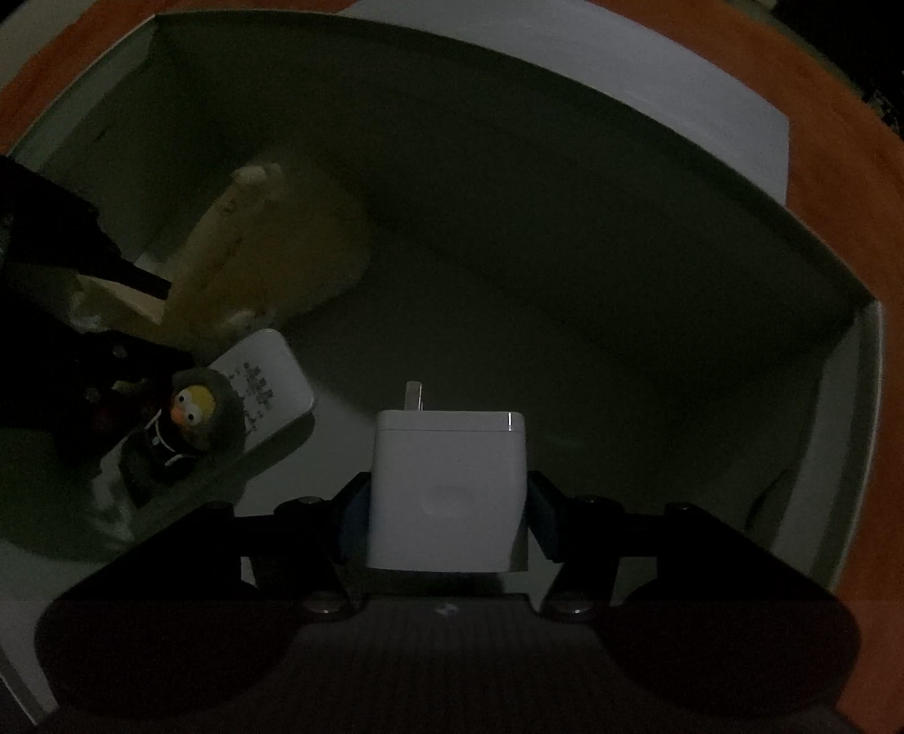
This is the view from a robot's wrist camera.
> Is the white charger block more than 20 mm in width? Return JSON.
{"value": true}
